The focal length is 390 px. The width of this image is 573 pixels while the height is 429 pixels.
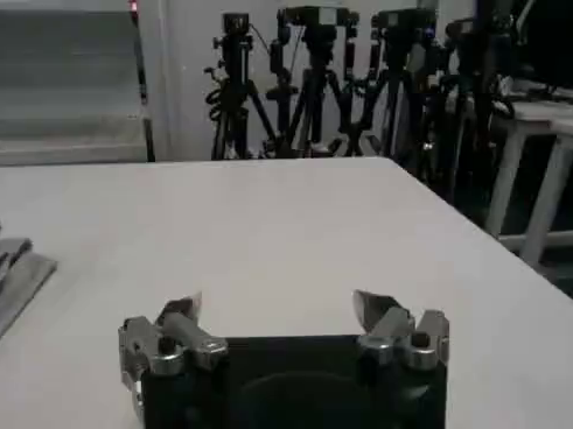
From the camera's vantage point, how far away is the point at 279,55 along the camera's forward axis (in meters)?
1.15

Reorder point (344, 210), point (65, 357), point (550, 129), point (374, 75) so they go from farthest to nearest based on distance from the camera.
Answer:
point (374, 75)
point (550, 129)
point (344, 210)
point (65, 357)

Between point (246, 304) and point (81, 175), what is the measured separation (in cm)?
46.1

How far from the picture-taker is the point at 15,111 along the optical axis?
1287mm

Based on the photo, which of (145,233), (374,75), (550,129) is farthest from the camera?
(374,75)

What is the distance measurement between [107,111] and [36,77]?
0.24 m

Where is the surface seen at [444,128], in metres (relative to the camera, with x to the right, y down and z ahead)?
(0.540, -0.294, 1.350)

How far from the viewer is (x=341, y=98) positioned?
132.1 centimetres

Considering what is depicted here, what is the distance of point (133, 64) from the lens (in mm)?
1295

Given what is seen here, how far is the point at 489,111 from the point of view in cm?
123.3

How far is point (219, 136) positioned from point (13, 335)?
934 mm

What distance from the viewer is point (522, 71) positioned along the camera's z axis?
1.49 metres

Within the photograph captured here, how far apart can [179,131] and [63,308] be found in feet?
4.25

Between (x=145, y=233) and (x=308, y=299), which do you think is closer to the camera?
(x=308, y=299)

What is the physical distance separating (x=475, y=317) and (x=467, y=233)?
16.3 cm

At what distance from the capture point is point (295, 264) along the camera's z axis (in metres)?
0.40

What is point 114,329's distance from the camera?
0.30m

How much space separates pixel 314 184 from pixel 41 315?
16.13 inches

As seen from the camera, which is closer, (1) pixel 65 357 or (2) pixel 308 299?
(1) pixel 65 357

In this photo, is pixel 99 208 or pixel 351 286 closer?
pixel 351 286

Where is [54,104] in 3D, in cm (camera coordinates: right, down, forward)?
(-80.1, -38.0, 130.0)

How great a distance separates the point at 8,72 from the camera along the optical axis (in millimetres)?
1239

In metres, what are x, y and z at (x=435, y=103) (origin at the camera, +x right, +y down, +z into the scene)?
(0.497, -0.371, 1.312)
